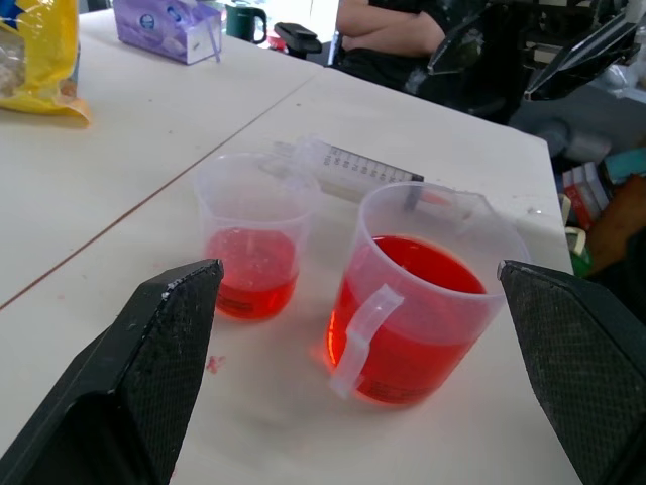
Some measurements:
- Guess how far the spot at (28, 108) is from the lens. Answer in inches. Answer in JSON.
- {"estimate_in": 15.0}
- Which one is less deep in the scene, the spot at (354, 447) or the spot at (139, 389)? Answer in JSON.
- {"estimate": "spot at (139, 389)"}
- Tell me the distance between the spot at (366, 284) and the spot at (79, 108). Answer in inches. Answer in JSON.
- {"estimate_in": 14.1}
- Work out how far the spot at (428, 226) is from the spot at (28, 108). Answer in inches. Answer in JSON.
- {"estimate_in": 15.5}
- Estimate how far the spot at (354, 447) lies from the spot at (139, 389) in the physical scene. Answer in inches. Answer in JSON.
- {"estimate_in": 7.5}
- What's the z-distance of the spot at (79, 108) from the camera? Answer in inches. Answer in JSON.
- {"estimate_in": 15.3}
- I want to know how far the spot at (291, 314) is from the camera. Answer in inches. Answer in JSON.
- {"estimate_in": 11.0}
